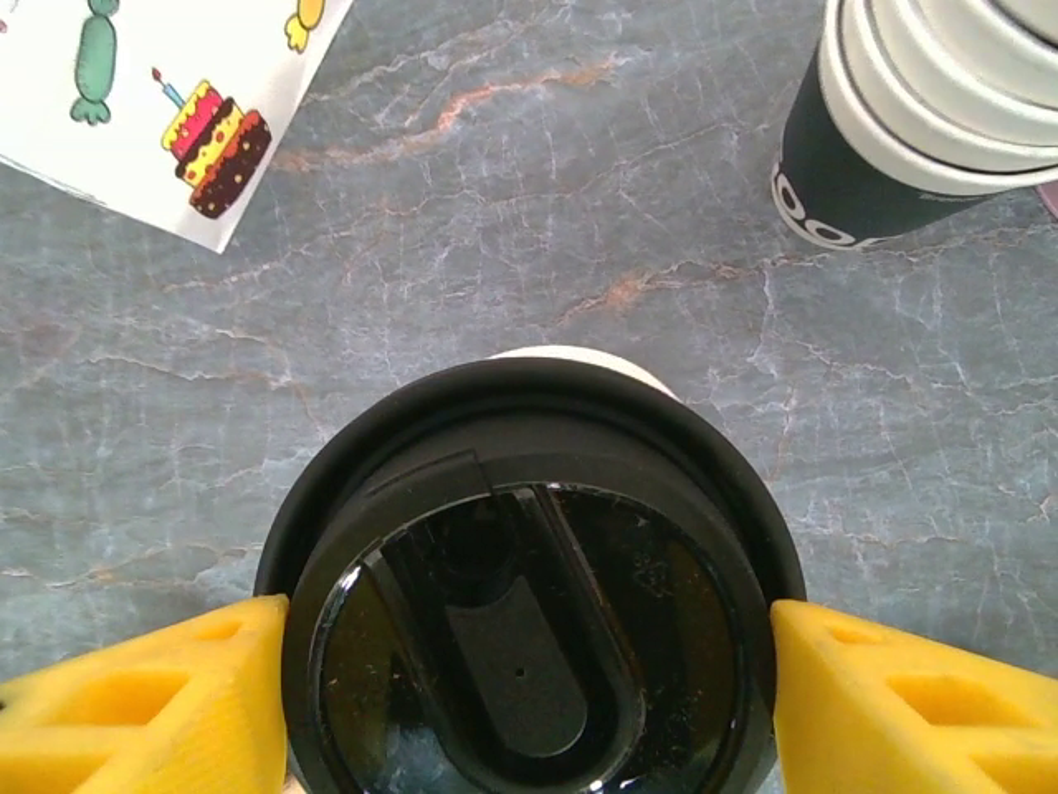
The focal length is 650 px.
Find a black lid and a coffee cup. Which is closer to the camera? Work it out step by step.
Black lid: at (531, 586), depth ≈ 9.1 cm
Coffee cup: at (946, 141), depth ≈ 15.7 cm
Depths: 9.1 < 15.7
Answer: black lid
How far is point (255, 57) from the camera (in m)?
0.26
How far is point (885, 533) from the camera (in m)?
0.27
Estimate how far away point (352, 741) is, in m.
0.09
